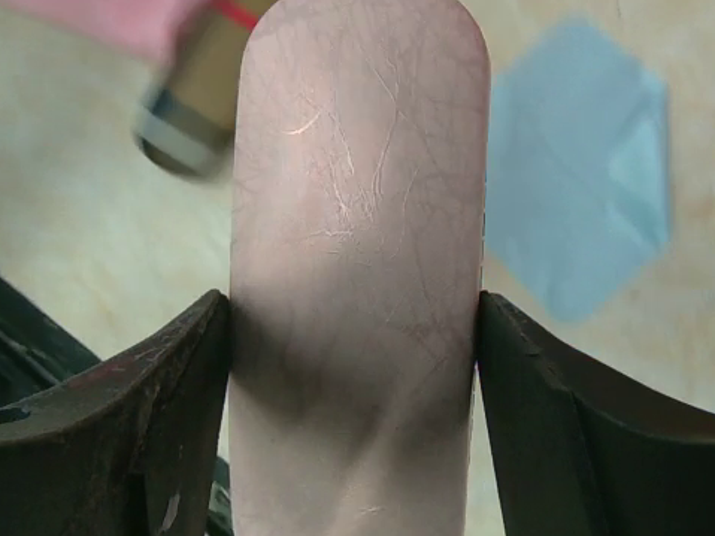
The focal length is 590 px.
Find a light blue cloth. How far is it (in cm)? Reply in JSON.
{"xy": [578, 150], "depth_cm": 34.0}
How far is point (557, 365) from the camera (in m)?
0.096
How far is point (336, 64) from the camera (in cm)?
13.1
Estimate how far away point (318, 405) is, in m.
0.130
